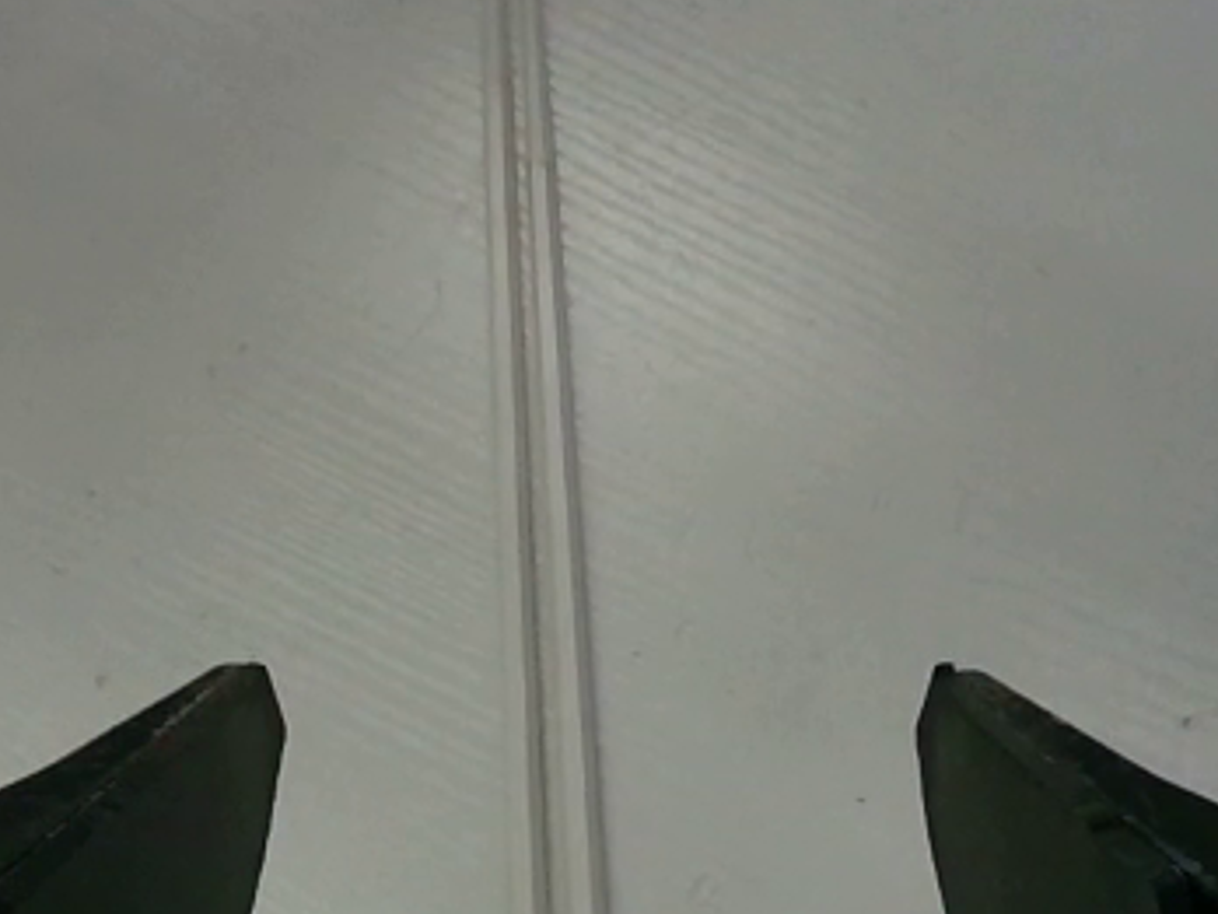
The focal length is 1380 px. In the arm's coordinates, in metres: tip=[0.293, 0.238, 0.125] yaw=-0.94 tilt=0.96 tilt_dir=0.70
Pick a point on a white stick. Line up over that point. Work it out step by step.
White stick: at (575, 765)
Where the gripper would land: (662, 678)
Offset right in the image ~ -0.017 m
Offset up in the image ~ -0.016 m
Image right, in the arm's axes = (cos(yaw), sin(yaw)) = (cos(-0.94), sin(-0.94)) = (0.590, -0.808)
Image up, in the arm's axes = (-sin(yaw), cos(yaw)) = (0.808, 0.590)
Move = offset right * image right + offset up * image up = -0.017 * (0.590, -0.808) + (-0.016) * (0.808, 0.590) = (-0.023, 0.004) m
Target = tip + move = (0.293, 0.238) + (-0.023, 0.004) = (0.270, 0.242) m
Distance to move = sqrt((-0.023)**2 + 0.004**2) = 0.023 m
Lined up before moving (within 0.02 m)? 0.023 >= 0.02, so no
